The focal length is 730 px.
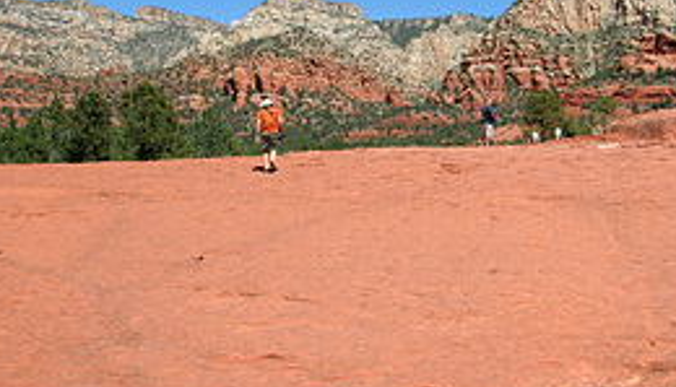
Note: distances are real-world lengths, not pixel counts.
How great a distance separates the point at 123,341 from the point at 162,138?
170 ft

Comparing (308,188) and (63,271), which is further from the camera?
(308,188)

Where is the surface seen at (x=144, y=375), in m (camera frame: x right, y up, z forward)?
(-1.18, -1.18, 5.34)

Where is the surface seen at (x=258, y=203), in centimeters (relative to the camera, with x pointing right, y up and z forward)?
(-106, -14, 1160)

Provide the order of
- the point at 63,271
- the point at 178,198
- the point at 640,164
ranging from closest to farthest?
the point at 63,271, the point at 178,198, the point at 640,164

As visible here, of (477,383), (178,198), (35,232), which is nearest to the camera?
(477,383)

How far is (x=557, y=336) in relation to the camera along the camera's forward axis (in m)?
5.57

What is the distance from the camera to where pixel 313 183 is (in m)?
13.6

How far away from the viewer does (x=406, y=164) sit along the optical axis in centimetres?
1546

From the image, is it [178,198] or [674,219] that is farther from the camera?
[178,198]

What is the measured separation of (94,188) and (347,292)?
22.1 ft

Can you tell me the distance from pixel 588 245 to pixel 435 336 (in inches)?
136

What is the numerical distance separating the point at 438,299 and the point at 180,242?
385 cm

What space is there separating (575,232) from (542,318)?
3.46 meters

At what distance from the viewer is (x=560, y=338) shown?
5.51m

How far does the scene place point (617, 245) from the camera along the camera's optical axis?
27.5 ft

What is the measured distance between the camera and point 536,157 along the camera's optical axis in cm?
1658

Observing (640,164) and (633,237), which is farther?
(640,164)

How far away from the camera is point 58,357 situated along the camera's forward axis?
18.8 feet

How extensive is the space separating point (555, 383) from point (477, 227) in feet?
16.4

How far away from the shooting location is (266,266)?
27.1ft

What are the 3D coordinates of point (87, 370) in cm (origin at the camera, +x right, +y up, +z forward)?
(-155, -115, 546)

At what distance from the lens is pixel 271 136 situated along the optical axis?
14.6 metres
